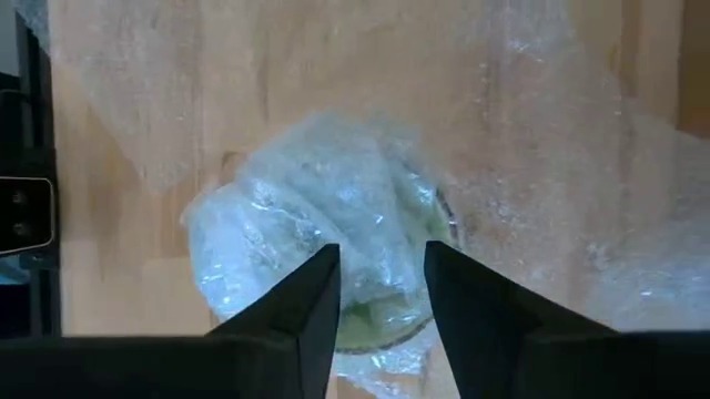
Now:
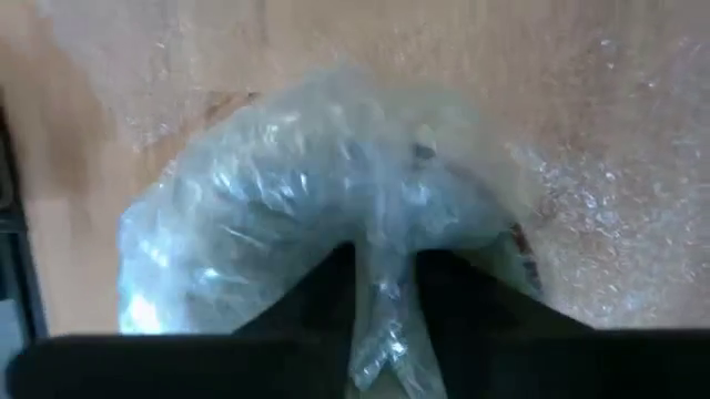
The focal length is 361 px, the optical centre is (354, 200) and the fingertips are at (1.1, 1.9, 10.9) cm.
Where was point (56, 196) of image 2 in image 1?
[89, 238]
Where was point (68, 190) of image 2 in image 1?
[98, 233]
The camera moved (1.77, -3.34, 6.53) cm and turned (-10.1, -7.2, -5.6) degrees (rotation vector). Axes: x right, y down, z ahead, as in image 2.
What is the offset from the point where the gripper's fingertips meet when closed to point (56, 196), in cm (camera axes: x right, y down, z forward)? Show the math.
In image 1: (89, 238)
Lens distortion: small
Corrected for the turn = (89, 238) rotated by (10.1, 7.2, 5.6) degrees = (153, 152)
Disparity in x = 153 - 56 = 97 px
Pixels from centre = 153 - 354 = -201 px
Depth = (focal length × move right - pixels from centre × move ahead) / disparity = (361 × 1.77 - (-201) × 6.53) / 97 = (638.97 - (-1312.53)) / 97 = 1951.5 / 97 = 20.1 cm
Right of the camera ≈ -16.8 cm
Down from the camera ≈ -0.2 cm
Offset = (right, down, depth) - fingertips = (-16.8, -0.2, 20.1) - (1.1, 1.9, 10.9) = (-17.9, -2.1, 9.2) cm
If I closed now, would that point be between the fingertips? no
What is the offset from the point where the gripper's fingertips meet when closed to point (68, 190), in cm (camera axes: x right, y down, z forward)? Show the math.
In image 1: (98, 233)
Lens distortion: small
Corrected for the turn = (98, 233) rotated by (10.1, 7.2, 5.6) degrees = (161, 148)
Disparity in x = 161 - 68 = 93 px
Pixels from centre = 161 - 354 = -193 px
Depth = (focal length × move right - pixels from centre × move ahead) / disparity = (361 × 1.77 - (-193) × 6.53) / 93 = (638.97 - (-1260.29)) / 93 = 1899.26 / 93 = 20.4 cm
Right of the camera ≈ -16.4 cm
Down from the camera ≈ -0.6 cm
Offset = (right, down, depth) - fingertips = (-16.4, -0.6, 20.4) - (1.1, 1.9, 10.9) = (-17.5, -2.5, 9.5) cm
If I closed now, would that point be between the fingertips? no
